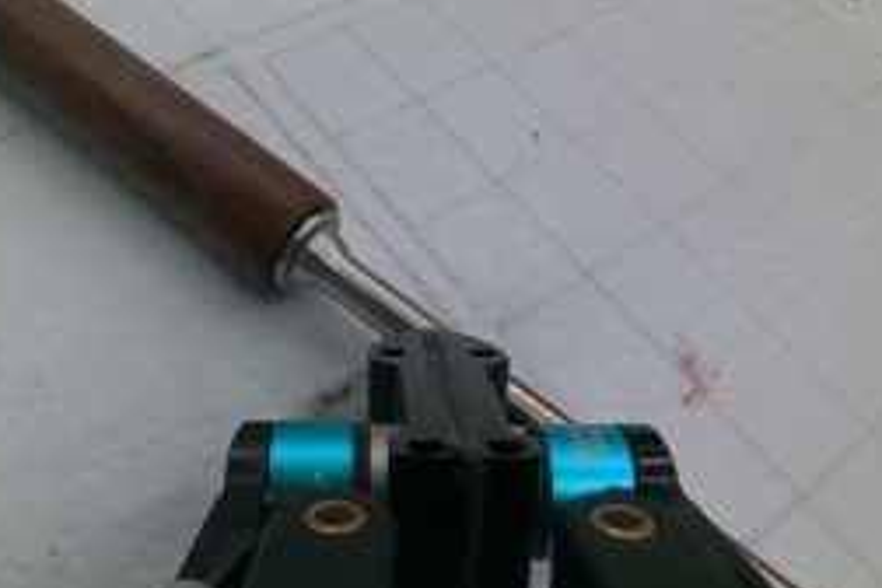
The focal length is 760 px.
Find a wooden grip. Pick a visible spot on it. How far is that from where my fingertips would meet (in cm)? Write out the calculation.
Where the fingertips would meet: at (422, 411), depth ≈ 11.4 cm
Wooden grip: at (218, 183), depth ≈ 11.5 cm
Forward = object depth − fingertip depth = 11.5 − 11.4 = 0.1 cm
Right of the fingertips ≈ -3.1 cm
Down from the fingertips ≈ -3.4 cm
Total distance = √(forward² + right² + down²) = √(0.1² + (-3.1)² + (-3.4)²) = 4.6 cm
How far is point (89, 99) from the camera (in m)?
0.122
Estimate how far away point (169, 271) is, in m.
0.120
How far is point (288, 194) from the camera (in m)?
0.110
